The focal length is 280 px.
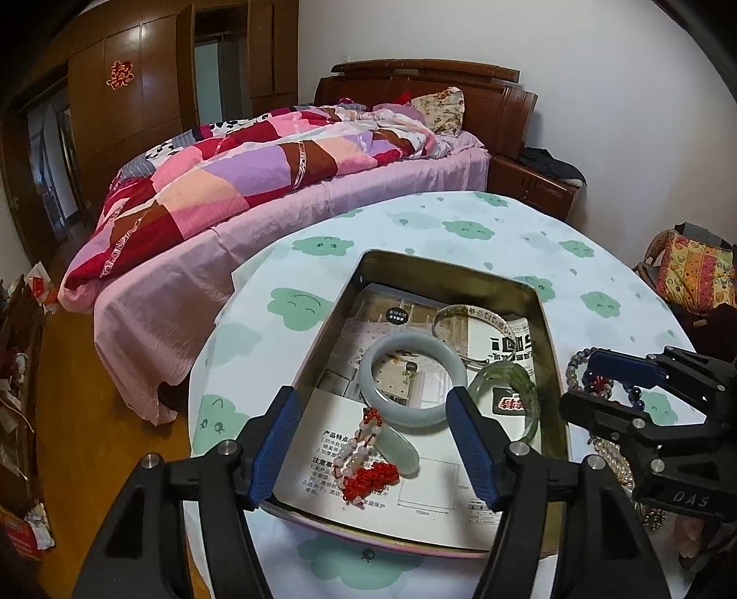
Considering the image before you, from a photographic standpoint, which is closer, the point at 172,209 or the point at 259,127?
the point at 172,209

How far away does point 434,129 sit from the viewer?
1.350m

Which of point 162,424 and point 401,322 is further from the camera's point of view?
point 162,424

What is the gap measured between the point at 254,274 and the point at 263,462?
0.221 meters

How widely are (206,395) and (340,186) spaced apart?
0.843 metres

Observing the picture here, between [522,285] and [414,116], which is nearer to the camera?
[522,285]

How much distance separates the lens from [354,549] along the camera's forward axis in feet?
0.359

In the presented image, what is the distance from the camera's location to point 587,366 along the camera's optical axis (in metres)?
0.200

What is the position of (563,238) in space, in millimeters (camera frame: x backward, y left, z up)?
(-355, -298, 123)

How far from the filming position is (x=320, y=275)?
262mm

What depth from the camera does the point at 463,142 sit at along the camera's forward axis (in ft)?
4.423

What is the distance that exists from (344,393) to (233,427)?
7.7 cm

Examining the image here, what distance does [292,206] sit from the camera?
75.8 cm

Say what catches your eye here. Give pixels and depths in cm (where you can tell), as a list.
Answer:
- pink tin box (553, 360): 15.4 cm
- pale jade bangle (412, 376)
- bed (231, 184): 65.2 cm
- round table (461, 231): 34.2 cm
- metal bangle (475, 330)
- green glass bangle (509, 378)

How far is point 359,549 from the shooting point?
0.110m

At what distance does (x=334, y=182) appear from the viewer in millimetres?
865

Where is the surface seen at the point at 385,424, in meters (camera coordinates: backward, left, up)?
(-0.157, -0.008, -0.062)

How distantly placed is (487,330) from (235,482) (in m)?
0.218
